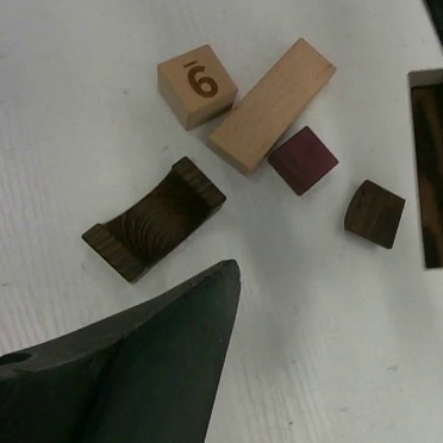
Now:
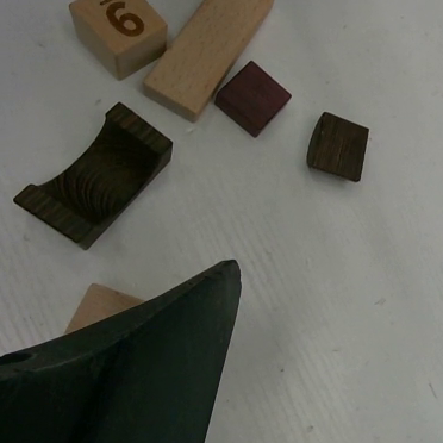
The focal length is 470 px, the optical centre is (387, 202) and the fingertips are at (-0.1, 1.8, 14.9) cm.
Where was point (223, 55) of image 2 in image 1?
[282, 118]
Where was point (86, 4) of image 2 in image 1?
[171, 65]
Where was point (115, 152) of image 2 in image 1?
[173, 199]
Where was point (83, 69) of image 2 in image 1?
[158, 118]
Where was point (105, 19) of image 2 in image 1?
[186, 80]
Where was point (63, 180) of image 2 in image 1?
[125, 219]
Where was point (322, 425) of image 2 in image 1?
out of view
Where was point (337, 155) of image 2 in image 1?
[373, 221]
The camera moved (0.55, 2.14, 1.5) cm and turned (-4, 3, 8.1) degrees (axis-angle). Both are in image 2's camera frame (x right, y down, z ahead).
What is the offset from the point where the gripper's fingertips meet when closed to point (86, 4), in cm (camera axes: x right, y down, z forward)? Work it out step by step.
In image 1: (171, 65)
Lens distortion: small
Without the rotation = (171, 65) rotated by (4, -3, -8.1) degrees = (115, 60)
Disparity in y = 60 − 4 = 56 px
Pixels from centre = 60 − 202 = -142 px
Depth = (focal length × move down − pixels from centre × move ahead) / disparity = (470 × 2.14 − (-142) × 1.5) / 56 = (1005.8 − (-213)) / 56 = 1218.8 / 56 = 21.8 cm
Right of the camera ≈ -14.2 cm
Down from the camera ≈ -9.4 cm
Offset = (right, down, depth) − fingertips = (-14.2, -9.4, 21.8) − (-0.1, 1.8, 14.9) = (-14.1, -11.2, 6.9) cm
Between the fingers? no
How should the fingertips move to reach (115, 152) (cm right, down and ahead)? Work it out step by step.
In image 1: (173, 199)
Lens distortion: small
Without the rotation = (173, 199) rotated by (4, -3, -8.1) degrees = (142, 199)
Disparity in y = 199 − 152 = 47 px
Pixels from centre = 199 − 202 = -3 px
Depth = (focal length × move down − pixels from centre × move ahead) / disparity = (470 × 2.14 − (-3) × 1.5) / 47 = (1005.8 − (-4.5)) / 47 = 1010.3 / 47 = 21.5 cm
Right of the camera ≈ -12.6 cm
Down from the camera ≈ -2.3 cm
Offset = (right, down, depth) − fingertips = (-12.6, -2.3, 21.5) − (-0.1, 1.8, 14.9) = (-12.5, -4.1, 6.6) cm
Between the fingers? no
